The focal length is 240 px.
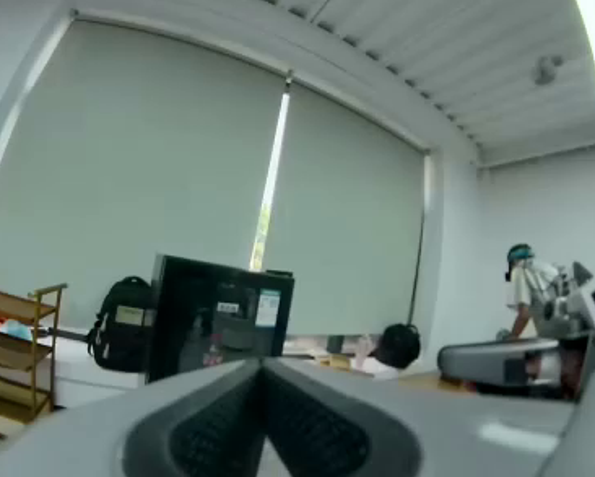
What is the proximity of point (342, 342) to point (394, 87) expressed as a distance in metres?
2.594

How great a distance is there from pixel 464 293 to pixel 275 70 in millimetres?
3379

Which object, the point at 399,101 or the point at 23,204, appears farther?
the point at 399,101

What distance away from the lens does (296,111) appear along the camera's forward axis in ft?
6.584

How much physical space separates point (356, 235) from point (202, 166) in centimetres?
147.0

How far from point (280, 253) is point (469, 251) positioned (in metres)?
2.753

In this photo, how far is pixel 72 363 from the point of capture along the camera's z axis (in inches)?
37.75

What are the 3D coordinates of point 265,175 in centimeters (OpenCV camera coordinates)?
(-23.2, -48.3, 182.0)

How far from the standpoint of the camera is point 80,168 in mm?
1134

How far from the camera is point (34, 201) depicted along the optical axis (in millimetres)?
970

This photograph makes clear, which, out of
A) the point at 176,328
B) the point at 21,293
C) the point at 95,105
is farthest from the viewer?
the point at 95,105

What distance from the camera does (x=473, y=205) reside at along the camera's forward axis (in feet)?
10.775

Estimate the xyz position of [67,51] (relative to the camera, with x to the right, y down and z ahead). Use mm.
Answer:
(-1584, -1404, 1030)

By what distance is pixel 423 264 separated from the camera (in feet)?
9.124

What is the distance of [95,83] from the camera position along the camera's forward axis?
1.165m

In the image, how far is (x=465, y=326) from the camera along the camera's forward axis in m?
3.050

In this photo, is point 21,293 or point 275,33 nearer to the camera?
point 21,293

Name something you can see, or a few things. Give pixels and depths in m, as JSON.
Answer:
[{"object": "fridge", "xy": [220, 313], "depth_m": 0.678}]
